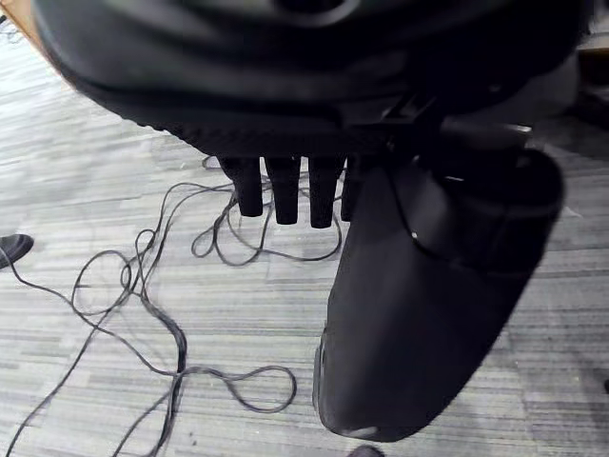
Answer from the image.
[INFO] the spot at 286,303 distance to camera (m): 0.658
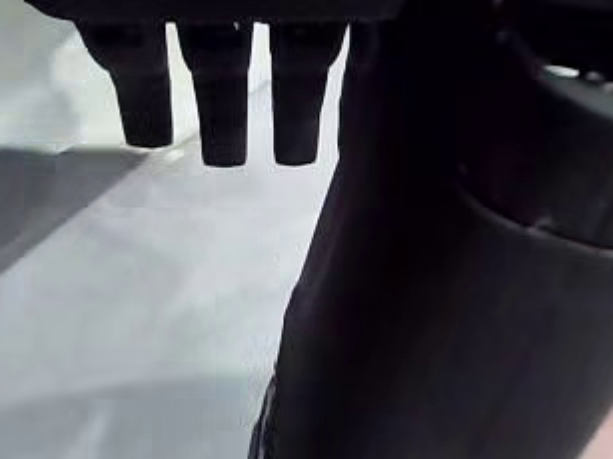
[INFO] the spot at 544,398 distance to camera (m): 0.074
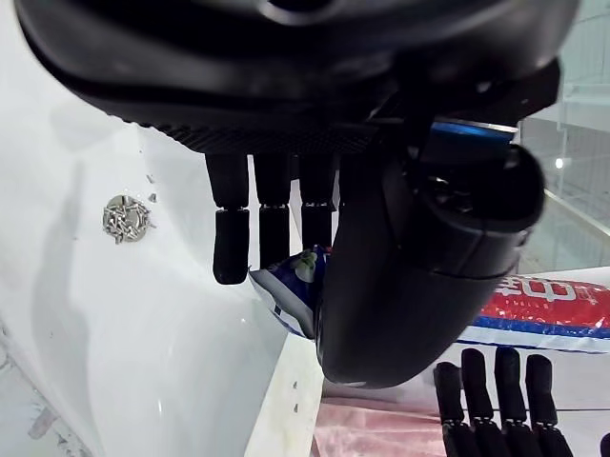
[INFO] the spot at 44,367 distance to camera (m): 0.239
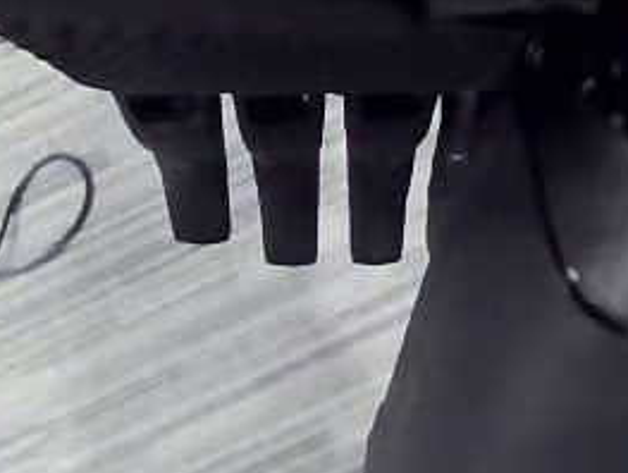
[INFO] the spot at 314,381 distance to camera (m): 0.637
